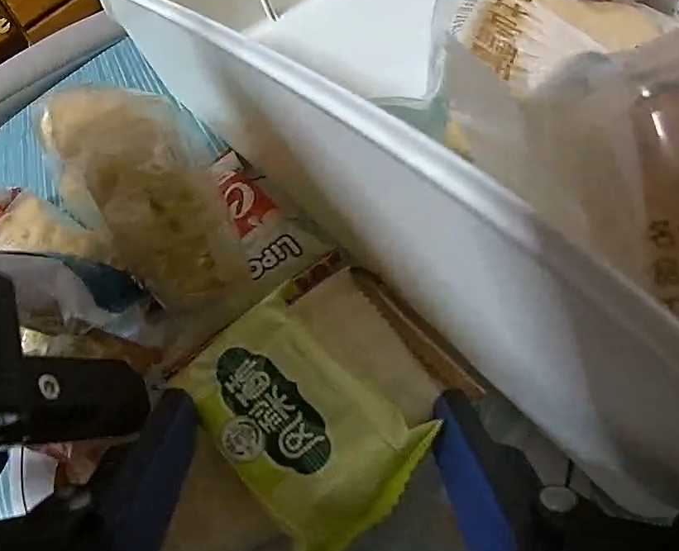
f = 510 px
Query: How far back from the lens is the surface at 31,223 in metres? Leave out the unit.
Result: 0.184
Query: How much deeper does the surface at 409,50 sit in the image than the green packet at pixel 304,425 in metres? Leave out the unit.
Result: 0.115
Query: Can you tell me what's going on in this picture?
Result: A gripper is reaching around a wrapped packet among other packaged foods, next to a white container holding more packages.
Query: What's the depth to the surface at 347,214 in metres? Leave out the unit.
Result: 0.131
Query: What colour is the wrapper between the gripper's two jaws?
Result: Light yellow-green
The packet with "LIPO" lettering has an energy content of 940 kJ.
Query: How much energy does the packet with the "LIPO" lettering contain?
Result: It contains 940 kJ of energy.
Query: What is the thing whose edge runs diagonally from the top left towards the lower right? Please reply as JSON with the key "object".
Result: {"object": "white plastic container"}
